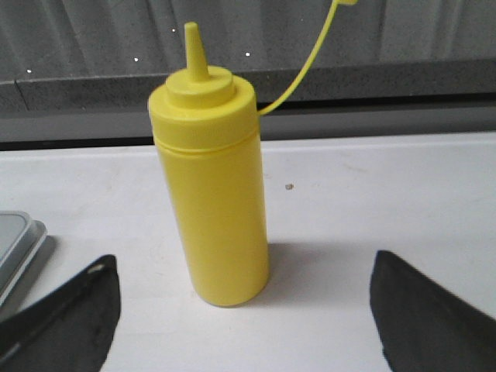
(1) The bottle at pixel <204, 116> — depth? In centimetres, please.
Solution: Approximately 19.2 centimetres.
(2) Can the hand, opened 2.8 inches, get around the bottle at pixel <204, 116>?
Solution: yes
